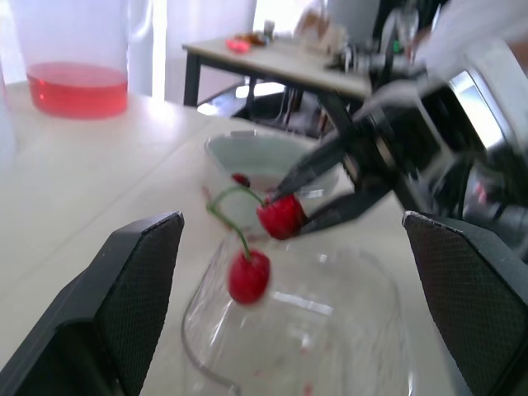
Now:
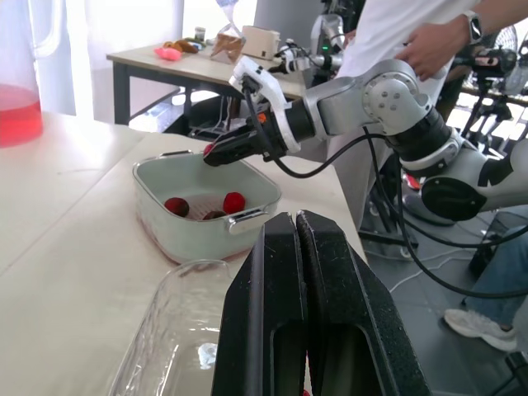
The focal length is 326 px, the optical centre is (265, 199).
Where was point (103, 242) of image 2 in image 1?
[173, 205]
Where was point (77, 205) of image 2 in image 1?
[153, 173]
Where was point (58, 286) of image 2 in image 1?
hidden
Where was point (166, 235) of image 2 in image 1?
[229, 203]
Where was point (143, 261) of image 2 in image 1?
[207, 225]
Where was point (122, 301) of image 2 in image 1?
[187, 255]
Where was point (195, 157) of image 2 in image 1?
[259, 140]
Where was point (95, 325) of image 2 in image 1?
hidden
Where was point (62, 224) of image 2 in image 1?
[140, 187]
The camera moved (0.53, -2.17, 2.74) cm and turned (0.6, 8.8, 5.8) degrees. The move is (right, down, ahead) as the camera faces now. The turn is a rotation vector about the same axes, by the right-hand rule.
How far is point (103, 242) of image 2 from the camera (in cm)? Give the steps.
Match in image 1: (173, 205)
Lens distortion: small
With the camera's turn undone = (173, 205) rotated by (-0.6, -8.8, -5.8) degrees = (117, 221)
Shift in y = 221 − 242 = -21 px
Pixels from centre = 221 − 199 = 22 px
Depth = (focal length × move down − pixels from centre × move ahead) ÷ shift = (326 × (-2.17) − 22 × 2.74) ÷ (-21) = (-707.42 − 60.28) ÷ (-21) = -767.7 ÷ (-21) = 36.6 cm
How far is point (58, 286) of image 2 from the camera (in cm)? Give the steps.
Match in image 1: hidden, so can't triangulate
Estimated depth ≈ 30.5 cm
